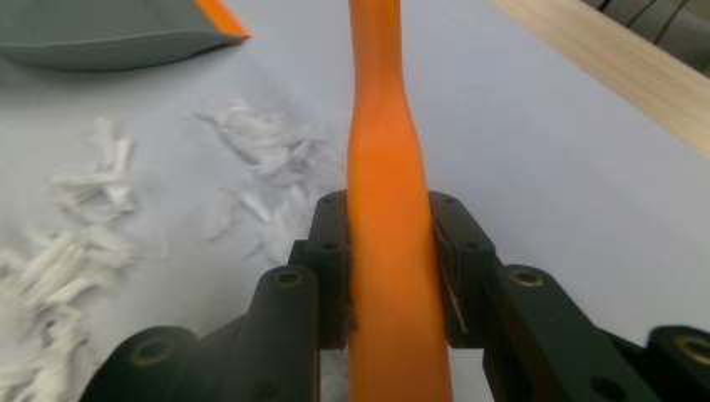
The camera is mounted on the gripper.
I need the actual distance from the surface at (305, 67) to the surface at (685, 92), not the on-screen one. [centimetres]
26.4cm
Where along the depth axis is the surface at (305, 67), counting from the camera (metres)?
0.215m
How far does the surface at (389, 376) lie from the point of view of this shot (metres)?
0.073m
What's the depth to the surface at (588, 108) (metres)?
0.211m
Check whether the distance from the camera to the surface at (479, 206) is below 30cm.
Yes
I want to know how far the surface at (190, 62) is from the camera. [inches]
8.4in
